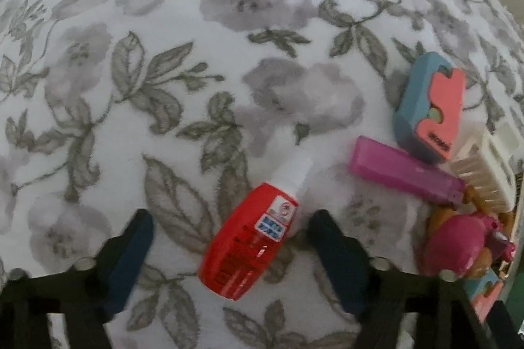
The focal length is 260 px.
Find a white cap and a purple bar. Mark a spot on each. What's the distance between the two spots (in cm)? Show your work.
White cap: pixel (290, 176), depth ≈ 11.2 cm
Purple bar: pixel (376, 161), depth ≈ 11.4 cm
Difference across the image ≈ 4.7 cm
Depth difference = 11.4 - 11.2 = 0.2 cm
Total distance = √(difference across the image² + depth difference²) = √(4.7² + 0.2²) = 4.7 cm
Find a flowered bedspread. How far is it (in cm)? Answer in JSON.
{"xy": [172, 39], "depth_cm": 15.1}
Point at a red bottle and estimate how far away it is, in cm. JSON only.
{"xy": [248, 240], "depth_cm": 10.0}
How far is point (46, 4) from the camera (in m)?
0.186
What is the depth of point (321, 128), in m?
0.130
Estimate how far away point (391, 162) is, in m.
0.113
